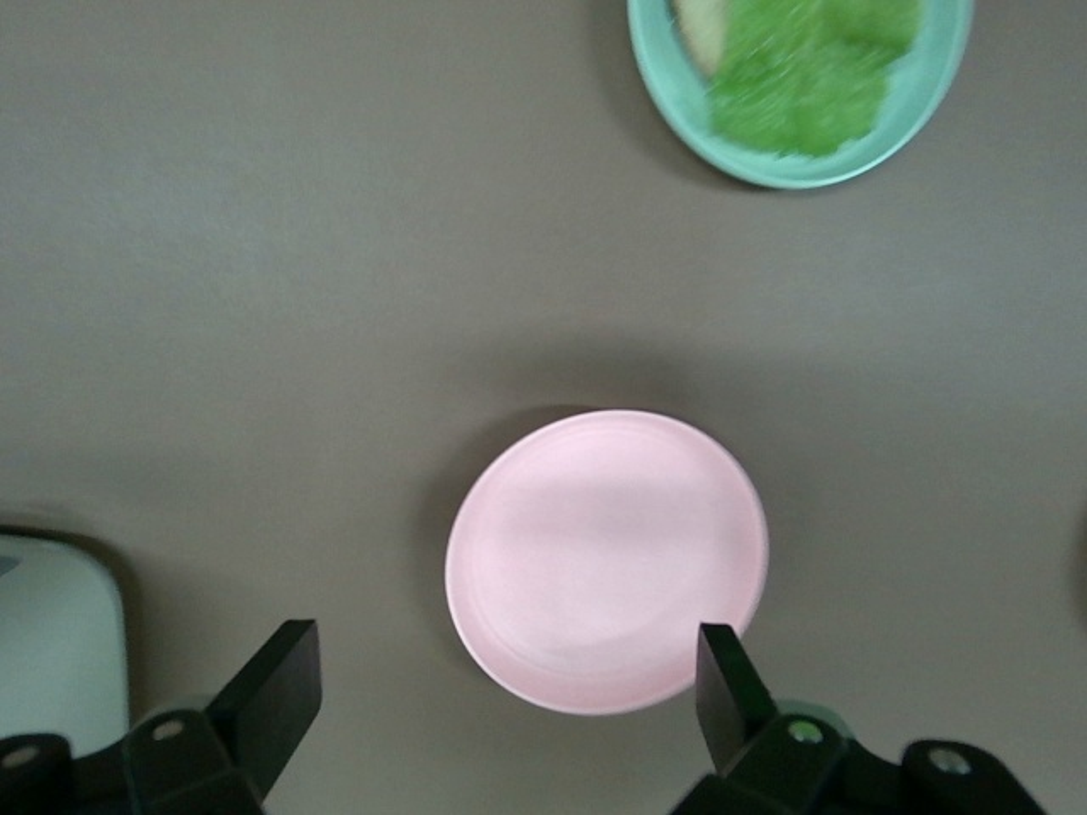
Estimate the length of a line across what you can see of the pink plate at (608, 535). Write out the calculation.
Actual size ≈ 20.1 cm
Edges: (493, 678), (715, 442)
Size in pixels = √((715 − 493)² + (678 − 442)²) = 324 px
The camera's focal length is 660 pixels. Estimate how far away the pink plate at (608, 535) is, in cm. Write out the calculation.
Depth = focal length × actual size ÷ size in pixels = 660 × 20.1 ÷ 324 = 40.9 cm
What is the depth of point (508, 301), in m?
0.389
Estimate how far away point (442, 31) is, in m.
0.358
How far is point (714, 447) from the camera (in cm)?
40.5
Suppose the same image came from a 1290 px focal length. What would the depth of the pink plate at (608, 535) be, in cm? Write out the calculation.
Depth = focal length × actual size ÷ size in pixels = 1290 × 20.1 ÷ 324 = 80.0 cm
